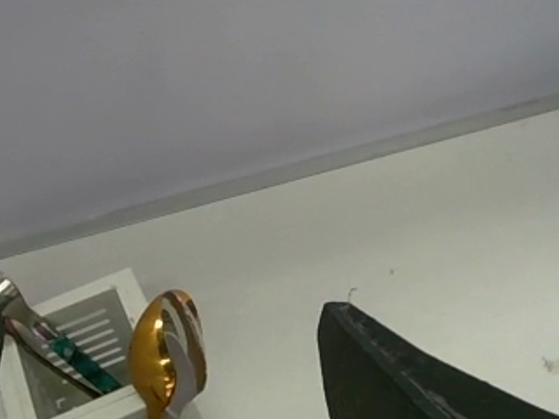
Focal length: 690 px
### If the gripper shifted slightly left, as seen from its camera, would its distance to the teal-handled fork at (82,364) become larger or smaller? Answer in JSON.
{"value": "smaller"}

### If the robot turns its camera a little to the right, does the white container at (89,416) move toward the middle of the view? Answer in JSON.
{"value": "no"}

